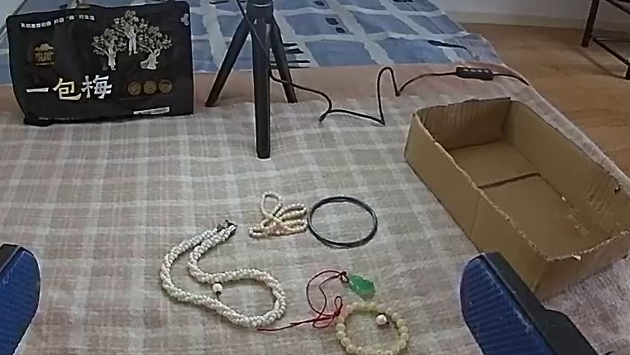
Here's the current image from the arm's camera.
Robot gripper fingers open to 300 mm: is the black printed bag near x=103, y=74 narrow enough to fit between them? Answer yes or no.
Yes
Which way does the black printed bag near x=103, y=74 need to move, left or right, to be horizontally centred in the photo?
Right
